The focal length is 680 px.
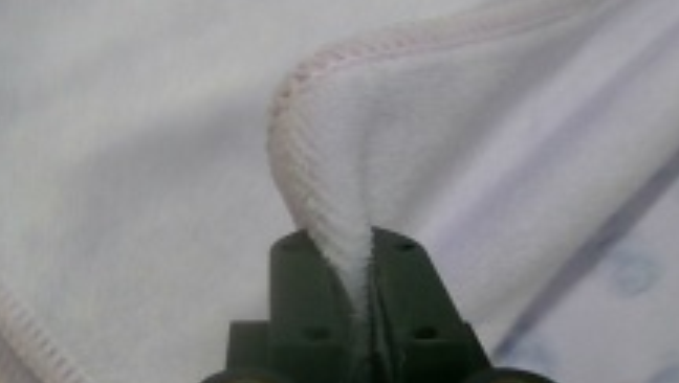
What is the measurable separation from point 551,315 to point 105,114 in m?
0.12

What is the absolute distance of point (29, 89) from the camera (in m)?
0.16

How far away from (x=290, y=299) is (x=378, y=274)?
1.4 cm

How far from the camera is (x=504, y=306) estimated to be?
0.488ft

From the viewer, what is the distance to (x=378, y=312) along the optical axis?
0.292 ft

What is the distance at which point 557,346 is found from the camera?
167 millimetres

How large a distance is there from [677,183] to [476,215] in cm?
10.3

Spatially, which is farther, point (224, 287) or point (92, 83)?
point (92, 83)

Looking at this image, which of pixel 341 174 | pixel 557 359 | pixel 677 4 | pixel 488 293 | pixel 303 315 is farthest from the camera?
pixel 677 4

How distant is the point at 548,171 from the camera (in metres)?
0.16

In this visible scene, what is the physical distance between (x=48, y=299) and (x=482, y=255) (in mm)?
85

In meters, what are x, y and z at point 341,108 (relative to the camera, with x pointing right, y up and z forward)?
(0.000, 0.014, 0.121)

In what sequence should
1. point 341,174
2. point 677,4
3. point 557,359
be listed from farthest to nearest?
point 677,4, point 557,359, point 341,174

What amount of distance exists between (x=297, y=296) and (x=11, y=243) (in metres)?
0.07

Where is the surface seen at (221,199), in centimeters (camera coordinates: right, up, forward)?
(-2.8, -0.2, 16.2)

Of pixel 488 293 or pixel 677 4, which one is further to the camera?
pixel 677 4

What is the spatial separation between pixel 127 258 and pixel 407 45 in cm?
7.2

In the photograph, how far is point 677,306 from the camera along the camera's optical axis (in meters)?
0.18

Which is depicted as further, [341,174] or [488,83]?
[488,83]

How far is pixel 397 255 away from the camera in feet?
0.32

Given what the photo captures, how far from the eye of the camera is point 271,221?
0.530 ft

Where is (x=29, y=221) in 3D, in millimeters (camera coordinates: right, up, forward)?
(-63, -6, 133)

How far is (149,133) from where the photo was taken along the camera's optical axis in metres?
0.16
